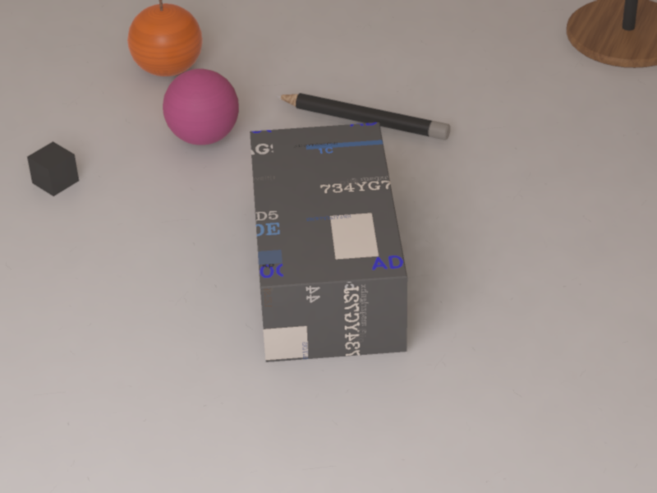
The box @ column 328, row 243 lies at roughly 0.948 m from the camera.
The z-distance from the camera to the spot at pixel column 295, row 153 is 1.023 m.
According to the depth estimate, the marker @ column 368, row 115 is 1.150 m from the camera.
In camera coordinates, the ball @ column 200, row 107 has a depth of 1.103 m.
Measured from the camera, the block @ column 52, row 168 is 1.086 m away.
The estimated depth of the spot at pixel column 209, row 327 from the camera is 0.987 m.
